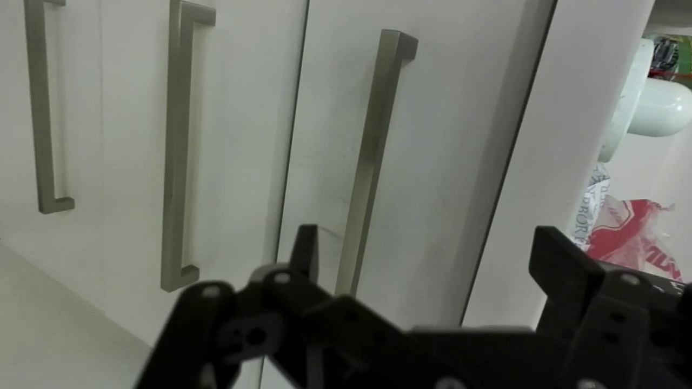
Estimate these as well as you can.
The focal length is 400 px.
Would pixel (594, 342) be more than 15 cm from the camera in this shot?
no

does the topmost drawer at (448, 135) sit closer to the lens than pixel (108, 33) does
yes

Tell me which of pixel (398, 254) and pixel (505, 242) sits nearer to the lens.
pixel (505, 242)

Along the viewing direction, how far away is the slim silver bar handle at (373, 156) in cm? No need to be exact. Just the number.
25

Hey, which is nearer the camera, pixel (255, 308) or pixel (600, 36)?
pixel (255, 308)

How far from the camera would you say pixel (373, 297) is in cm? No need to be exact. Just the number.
31

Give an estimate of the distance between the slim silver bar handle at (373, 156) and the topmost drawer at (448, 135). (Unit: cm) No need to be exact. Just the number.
5

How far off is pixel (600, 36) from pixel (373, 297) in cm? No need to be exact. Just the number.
23

